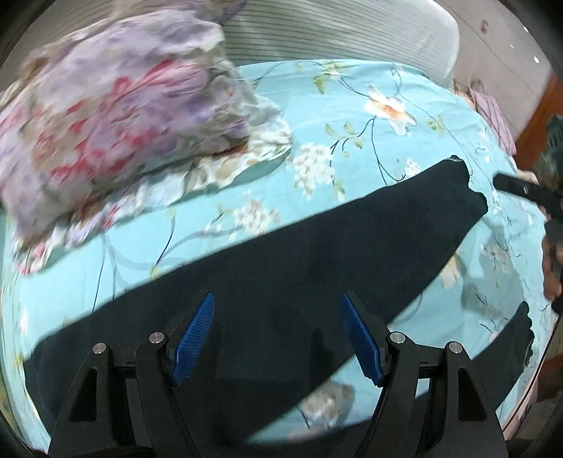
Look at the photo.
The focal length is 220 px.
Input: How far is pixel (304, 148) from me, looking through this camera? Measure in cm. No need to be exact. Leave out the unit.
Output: 26
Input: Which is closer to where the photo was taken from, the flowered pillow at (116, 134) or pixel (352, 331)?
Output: pixel (352, 331)
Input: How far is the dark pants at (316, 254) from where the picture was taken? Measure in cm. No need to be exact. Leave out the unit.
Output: 19
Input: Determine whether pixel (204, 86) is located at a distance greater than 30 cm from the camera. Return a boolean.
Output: false
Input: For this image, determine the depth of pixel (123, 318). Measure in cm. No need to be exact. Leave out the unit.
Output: 15
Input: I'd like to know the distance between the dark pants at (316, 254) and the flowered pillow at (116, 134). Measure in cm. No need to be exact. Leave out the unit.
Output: 24
